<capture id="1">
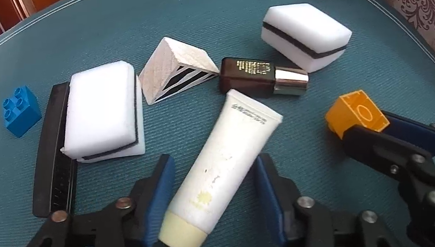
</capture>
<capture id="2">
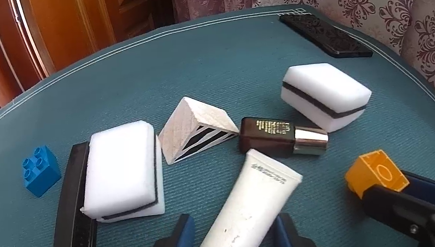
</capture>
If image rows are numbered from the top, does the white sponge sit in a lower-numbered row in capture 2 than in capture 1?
no
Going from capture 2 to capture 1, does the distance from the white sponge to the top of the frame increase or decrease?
decrease
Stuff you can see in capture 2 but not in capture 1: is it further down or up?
up
